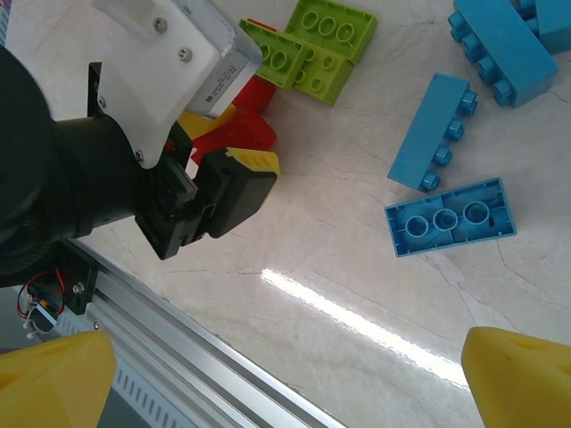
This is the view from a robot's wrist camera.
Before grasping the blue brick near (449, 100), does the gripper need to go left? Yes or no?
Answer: no
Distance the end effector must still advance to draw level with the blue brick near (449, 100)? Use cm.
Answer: 13.0
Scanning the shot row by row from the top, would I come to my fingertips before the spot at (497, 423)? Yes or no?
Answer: yes
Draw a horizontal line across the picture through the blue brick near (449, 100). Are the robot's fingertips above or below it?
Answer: below
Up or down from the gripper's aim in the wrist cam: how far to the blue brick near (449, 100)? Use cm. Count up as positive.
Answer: 4.5
